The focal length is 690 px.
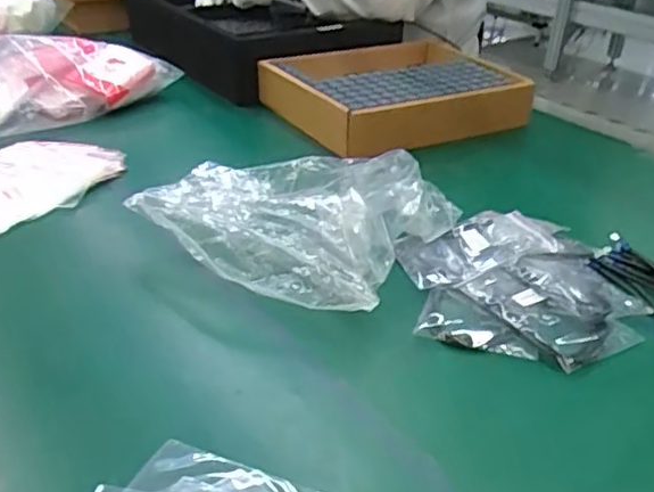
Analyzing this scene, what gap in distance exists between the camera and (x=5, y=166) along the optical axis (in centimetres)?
97.3

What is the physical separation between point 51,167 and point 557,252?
68.2 cm

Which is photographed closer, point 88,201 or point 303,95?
point 88,201

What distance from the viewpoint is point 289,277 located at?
755 millimetres

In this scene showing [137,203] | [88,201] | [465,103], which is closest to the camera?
[137,203]

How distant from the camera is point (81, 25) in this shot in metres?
1.587

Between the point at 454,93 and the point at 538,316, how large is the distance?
1.781 feet

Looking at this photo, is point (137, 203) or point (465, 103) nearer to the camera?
point (137, 203)

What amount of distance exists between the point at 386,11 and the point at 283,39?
199 mm

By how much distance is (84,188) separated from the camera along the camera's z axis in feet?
3.088

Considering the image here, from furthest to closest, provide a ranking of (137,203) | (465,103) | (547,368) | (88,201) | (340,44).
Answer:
(340,44) > (465,103) > (88,201) > (137,203) > (547,368)

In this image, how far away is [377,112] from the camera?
3.517 ft

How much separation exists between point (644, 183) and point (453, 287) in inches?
19.24

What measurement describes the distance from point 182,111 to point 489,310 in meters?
0.801

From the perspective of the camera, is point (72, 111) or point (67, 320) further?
point (72, 111)

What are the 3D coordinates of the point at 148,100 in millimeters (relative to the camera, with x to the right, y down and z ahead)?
(-324, -261, 1282)

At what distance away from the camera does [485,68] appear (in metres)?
1.239

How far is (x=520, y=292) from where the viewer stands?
2.375ft

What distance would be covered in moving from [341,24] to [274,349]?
2.710 feet

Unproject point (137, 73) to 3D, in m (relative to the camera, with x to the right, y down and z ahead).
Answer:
(-0.348, -0.313, 1.298)

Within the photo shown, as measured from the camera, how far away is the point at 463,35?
153.9 cm

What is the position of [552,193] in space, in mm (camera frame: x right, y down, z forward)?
(352, -81, 1085)

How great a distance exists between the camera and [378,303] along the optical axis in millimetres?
662
